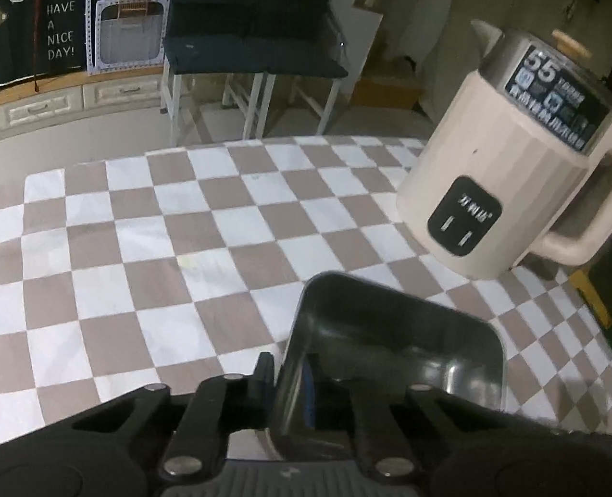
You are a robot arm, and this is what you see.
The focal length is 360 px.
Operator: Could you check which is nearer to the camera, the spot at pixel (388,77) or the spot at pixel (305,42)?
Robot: the spot at pixel (305,42)
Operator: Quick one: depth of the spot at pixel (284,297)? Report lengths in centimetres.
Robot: 24.2 centimetres
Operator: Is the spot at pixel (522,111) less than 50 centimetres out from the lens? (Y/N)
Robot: Y
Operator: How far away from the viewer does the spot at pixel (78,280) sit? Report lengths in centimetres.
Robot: 20.4 centimetres
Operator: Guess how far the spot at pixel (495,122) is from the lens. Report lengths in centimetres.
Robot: 22.8 centimetres
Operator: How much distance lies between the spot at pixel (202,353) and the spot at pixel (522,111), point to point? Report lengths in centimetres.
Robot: 27.3 centimetres
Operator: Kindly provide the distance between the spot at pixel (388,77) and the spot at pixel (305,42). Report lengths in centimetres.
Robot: 85.6 centimetres
